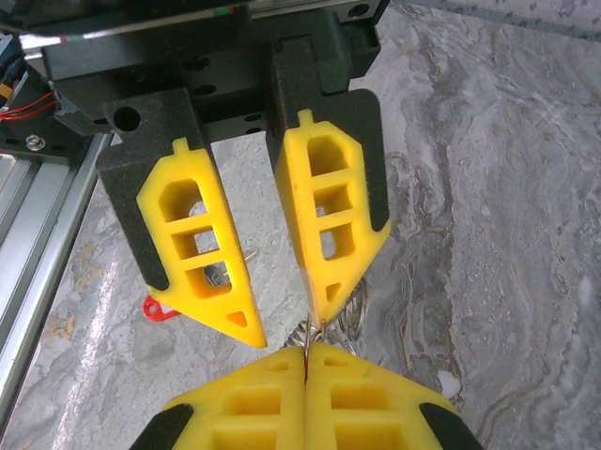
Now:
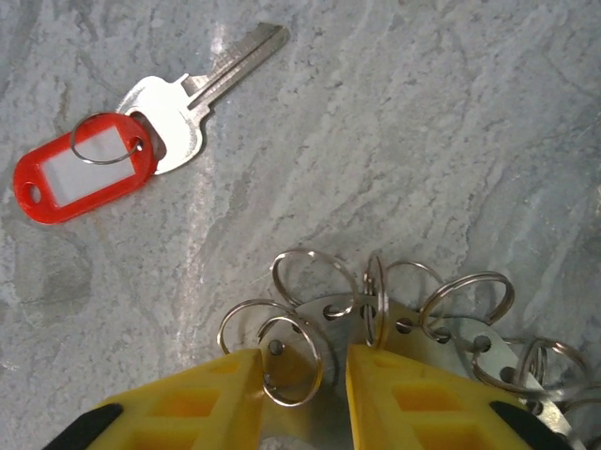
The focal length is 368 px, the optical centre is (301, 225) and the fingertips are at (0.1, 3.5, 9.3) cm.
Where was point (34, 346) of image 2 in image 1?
[138, 382]
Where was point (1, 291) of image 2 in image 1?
[123, 356]
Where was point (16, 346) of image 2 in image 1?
[127, 384]
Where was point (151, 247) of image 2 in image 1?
[206, 326]
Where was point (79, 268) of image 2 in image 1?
[169, 340]
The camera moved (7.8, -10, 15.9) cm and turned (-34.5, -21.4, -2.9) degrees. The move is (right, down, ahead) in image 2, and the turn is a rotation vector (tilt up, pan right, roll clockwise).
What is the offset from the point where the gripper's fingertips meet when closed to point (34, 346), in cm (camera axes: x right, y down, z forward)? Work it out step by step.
In image 1: (138, 382)
Lens distortion: small
Without the rotation = (138, 382) rotated by (34.5, 21.4, 2.9) degrees = (292, 141)
Parallax in x = 292 - 34 = 258 px
Pixels from centre = 292 - 301 = -9 px
Depth = (focal length * move right - pixels from centre * move ahead) / parallax = (368 * 7.8 - (-9) * 15.9) / 258 = (2870.4 - (-143.1)) / 258 = 3013.5 / 258 = 11.7 cm
Right of the camera = (x - centre x) * depth / focal length = (34 - 301) * 11.7 / 368 = -8.5 cm
Down from the camera = (y - centre y) * depth / focal length = (346 - 225) * 11.7 / 368 = 3.8 cm
Offset = (right, down, depth) - fingertips = (-8.5, 3.8, 11.7) - (0.1, 3.5, 9.3) = (-8.6, 0.3, 2.4) cm
Between the fingers? no
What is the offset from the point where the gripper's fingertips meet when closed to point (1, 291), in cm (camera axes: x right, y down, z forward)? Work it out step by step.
In image 1: (123, 356)
Lens distortion: small
Without the rotation = (123, 356) rotated by (34.5, 21.4, 2.9) degrees = (277, 118)
Parallax in x = 277 - 1 = 276 px
Pixels from centre = 277 - 301 = -24 px
Depth = (focal length * move right - pixels from centre * move ahead) / parallax = (368 * 7.8 - (-24) * 15.9) / 276 = (2870.4 - (-381.6)) / 276 = 3252 / 276 = 11.8 cm
Right of the camera: about -9.8 cm
Down from the camera: about 2.1 cm
Offset = (right, down, depth) - fingertips = (-9.8, 2.1, 11.8) - (0.1, 3.5, 9.3) = (-9.9, -1.4, 2.5) cm
Between the fingers? no
